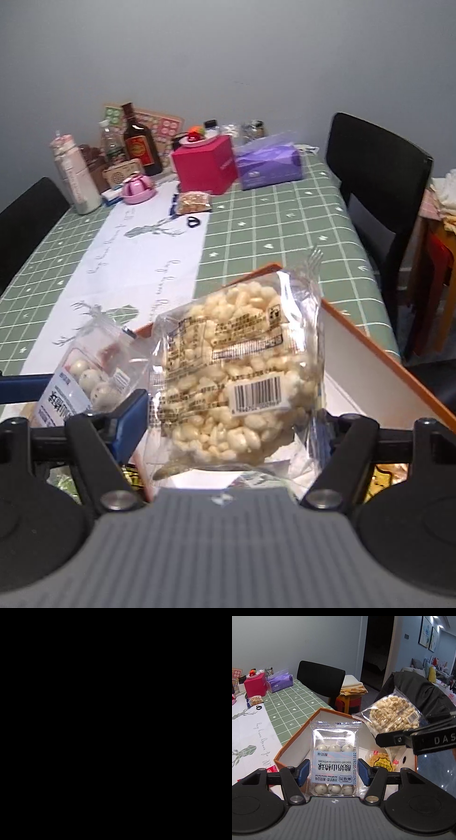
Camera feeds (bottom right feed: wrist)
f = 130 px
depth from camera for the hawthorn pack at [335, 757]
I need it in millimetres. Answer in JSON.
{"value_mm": 143}
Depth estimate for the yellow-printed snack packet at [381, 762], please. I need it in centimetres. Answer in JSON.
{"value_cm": 35.1}
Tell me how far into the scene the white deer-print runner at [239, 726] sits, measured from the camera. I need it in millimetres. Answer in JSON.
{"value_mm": 433}
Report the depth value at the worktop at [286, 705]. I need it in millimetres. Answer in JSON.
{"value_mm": 574}
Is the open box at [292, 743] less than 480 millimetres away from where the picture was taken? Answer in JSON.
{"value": true}
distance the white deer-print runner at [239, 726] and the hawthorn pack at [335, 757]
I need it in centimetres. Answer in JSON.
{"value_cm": 53.8}
